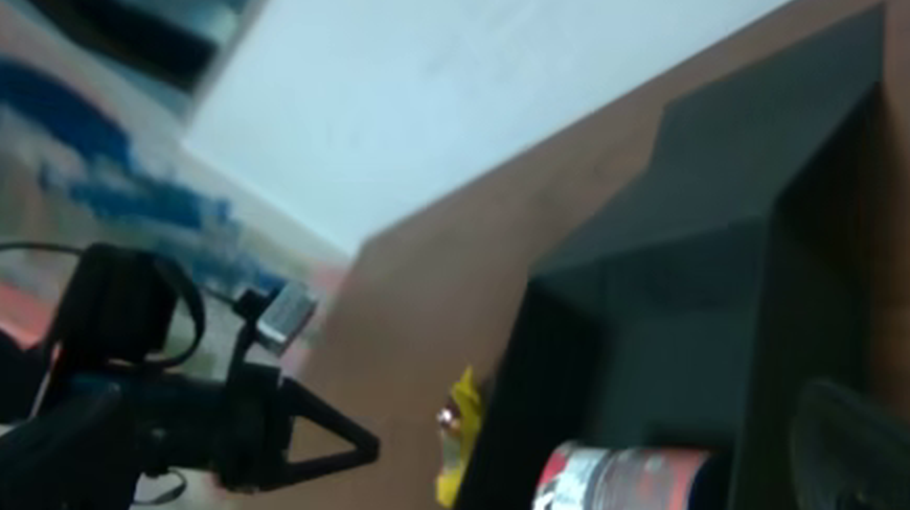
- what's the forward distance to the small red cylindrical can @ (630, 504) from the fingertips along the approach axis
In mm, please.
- 146 mm.
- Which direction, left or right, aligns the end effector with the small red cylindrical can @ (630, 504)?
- Right.
